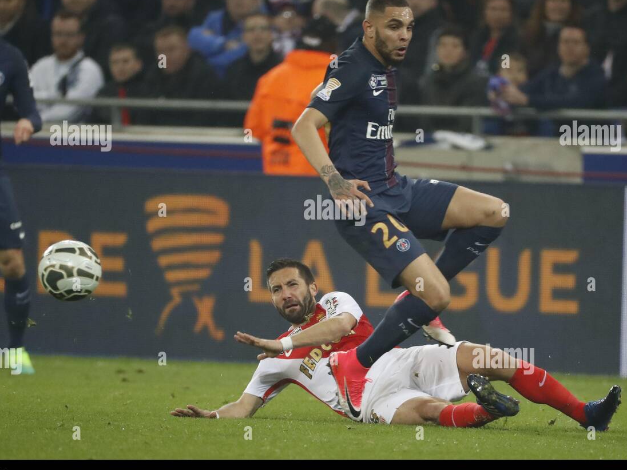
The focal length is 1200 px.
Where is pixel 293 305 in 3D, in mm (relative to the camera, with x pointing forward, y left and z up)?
(6725, 113, -395)

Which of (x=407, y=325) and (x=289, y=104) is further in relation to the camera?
(x=289, y=104)

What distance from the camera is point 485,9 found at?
11.5 meters

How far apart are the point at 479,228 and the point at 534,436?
1321 millimetres

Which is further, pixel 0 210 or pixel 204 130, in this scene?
pixel 204 130

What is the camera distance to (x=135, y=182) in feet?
33.6

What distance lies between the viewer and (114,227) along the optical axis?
33.6 feet

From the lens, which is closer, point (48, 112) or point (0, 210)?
point (0, 210)

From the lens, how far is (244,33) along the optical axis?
11.9 meters

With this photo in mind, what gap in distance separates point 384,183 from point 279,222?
10.8 feet

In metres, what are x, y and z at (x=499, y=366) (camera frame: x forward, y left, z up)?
(6.31, -0.98, -0.69)

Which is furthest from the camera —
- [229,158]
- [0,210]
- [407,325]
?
[229,158]

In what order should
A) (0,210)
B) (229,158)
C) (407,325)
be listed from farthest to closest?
(229,158) → (0,210) → (407,325)

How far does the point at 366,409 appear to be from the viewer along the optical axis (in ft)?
21.9

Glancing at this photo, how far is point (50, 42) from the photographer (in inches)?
498

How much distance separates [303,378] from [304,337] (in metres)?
0.52

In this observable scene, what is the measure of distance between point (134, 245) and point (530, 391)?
474cm

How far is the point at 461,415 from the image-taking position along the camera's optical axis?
6.48m

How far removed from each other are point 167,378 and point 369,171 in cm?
307

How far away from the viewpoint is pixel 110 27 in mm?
12779

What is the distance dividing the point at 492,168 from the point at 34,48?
5.16 meters

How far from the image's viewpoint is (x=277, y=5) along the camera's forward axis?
1273 cm

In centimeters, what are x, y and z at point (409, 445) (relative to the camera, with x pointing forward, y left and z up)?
(583, -47, -102)
